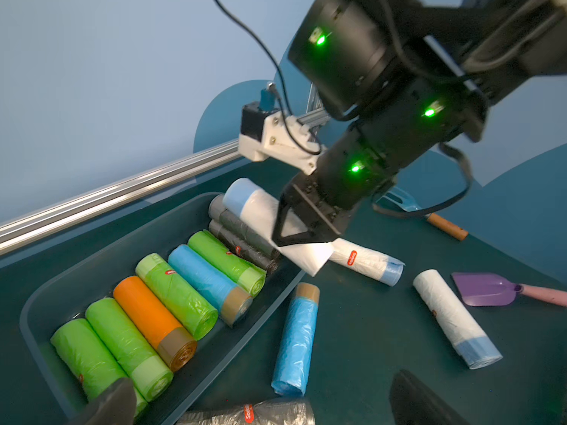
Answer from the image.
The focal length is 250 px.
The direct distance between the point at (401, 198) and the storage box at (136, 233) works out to 22.3 in.
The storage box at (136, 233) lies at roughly 14.9 in from the camera.
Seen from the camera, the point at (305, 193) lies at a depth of 9.1 in.
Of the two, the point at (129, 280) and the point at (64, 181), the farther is the point at (64, 181).
